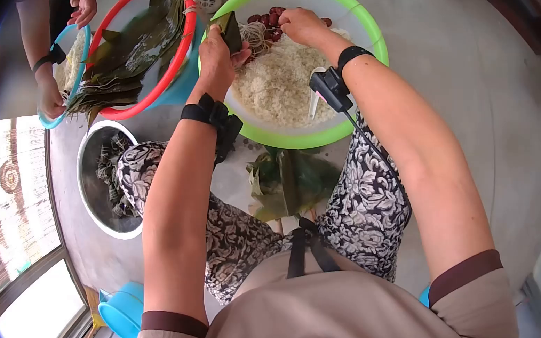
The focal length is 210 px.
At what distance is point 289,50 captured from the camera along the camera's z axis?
39.6 centimetres

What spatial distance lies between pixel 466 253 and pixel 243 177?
0.715m

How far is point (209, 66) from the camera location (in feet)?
0.911

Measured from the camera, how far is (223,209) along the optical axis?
375mm

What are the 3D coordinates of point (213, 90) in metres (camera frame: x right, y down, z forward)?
(-0.080, -0.110, 0.278)

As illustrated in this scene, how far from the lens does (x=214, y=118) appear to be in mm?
278

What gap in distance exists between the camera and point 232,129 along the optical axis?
1.110ft

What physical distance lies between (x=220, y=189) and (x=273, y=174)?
22.5cm

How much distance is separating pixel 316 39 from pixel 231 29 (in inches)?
5.91

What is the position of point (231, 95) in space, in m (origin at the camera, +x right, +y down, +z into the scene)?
(-0.085, -0.159, 0.441)

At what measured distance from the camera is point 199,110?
259 millimetres

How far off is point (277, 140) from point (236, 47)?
0.192 metres

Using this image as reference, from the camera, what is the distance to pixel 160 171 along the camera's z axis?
0.242 m

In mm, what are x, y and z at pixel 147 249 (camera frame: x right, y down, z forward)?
(-146, 91, 207)

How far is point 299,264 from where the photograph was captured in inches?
12.41

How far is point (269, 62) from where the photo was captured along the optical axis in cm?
40.3
